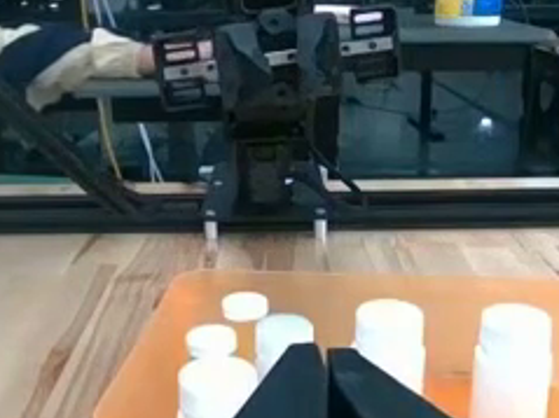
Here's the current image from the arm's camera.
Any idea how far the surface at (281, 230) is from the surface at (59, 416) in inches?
14.1 in

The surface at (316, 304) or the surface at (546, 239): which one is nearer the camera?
the surface at (316, 304)

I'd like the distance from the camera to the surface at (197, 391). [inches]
13.3 in

